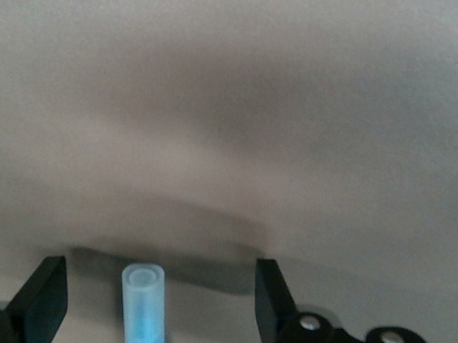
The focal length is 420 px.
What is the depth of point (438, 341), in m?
0.158
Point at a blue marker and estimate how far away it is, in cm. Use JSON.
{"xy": [143, 323], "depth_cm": 15.1}
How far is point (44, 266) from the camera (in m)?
0.144
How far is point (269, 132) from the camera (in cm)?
13.8
